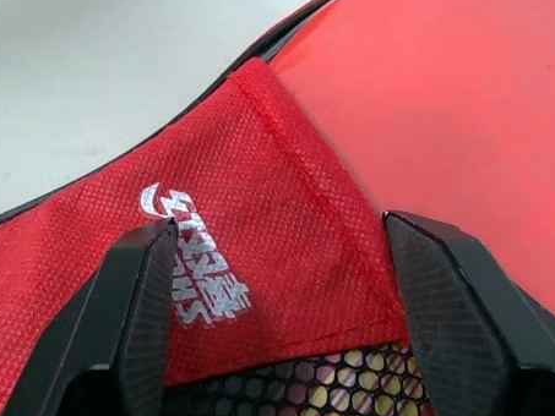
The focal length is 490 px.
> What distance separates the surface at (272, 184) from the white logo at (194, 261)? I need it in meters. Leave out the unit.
0.024
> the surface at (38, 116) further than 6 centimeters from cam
yes
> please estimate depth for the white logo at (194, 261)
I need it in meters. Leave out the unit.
0.103
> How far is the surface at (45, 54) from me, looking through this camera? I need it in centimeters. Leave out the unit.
16.0
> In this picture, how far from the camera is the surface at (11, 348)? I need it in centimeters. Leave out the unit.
9.0
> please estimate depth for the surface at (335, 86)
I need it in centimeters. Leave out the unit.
12.3
